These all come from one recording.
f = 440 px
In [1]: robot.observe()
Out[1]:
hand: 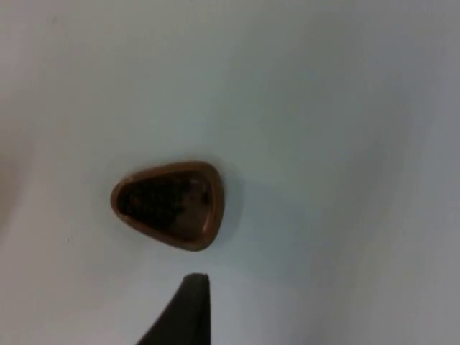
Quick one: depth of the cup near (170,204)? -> 0.383 meters.
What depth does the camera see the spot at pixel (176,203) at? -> 0.384 meters.
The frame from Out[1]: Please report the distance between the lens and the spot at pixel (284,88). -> 0.401 meters.
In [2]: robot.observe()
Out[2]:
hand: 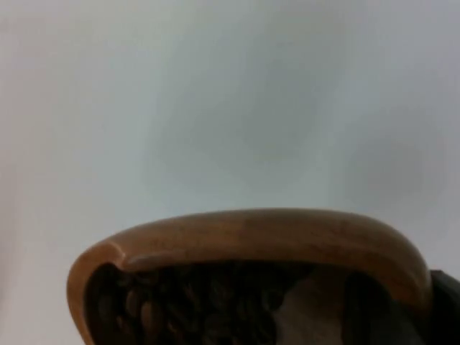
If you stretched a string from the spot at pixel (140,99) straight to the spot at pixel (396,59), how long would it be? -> 0.154 meters.
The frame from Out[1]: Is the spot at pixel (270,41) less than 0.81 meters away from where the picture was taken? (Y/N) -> Y.
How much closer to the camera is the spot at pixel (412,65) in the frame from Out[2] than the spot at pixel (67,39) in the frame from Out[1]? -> 0.147 meters.
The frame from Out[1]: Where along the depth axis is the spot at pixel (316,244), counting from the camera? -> 0.384 meters.
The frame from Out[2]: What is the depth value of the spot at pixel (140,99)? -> 0.266 meters.
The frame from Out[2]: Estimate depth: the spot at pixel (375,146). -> 0.264 meters.
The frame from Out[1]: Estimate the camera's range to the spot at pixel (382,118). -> 0.396 meters.
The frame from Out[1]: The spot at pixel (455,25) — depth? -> 0.407 meters.
